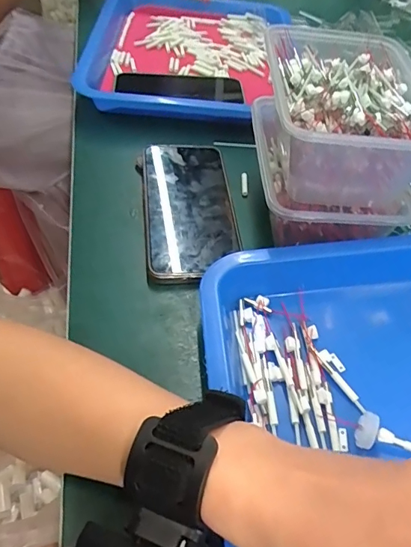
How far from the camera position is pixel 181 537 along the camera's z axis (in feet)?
0.609

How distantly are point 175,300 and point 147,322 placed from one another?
0.027 metres

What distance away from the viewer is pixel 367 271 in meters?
0.337

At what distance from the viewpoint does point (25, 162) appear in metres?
0.777

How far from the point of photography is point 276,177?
36.2 cm

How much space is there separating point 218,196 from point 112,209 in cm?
9.4

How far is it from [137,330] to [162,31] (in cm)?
49.7

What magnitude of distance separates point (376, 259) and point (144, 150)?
0.241 metres

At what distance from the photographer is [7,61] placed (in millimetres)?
757

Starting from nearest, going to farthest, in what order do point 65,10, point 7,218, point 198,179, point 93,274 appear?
point 93,274
point 198,179
point 7,218
point 65,10

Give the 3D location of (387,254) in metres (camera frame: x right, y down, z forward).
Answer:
(0.139, -0.014, 0.330)

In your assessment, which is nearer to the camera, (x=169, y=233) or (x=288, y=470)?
(x=288, y=470)

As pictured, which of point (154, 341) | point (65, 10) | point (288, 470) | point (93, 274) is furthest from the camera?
point (65, 10)

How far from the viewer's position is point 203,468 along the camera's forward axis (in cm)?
17.5

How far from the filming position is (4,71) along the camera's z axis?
75.8 centimetres

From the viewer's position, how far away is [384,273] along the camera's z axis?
1.110 ft

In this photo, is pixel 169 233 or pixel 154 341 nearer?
pixel 154 341

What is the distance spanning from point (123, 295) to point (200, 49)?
0.426 metres

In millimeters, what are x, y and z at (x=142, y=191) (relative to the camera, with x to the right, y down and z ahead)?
(-56, -74, 407)

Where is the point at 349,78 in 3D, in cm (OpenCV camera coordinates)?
(11.2, -15.0, 34.0)

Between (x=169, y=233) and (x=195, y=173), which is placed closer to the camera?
(x=169, y=233)

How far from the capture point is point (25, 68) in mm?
776

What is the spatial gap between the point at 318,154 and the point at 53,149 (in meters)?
0.566
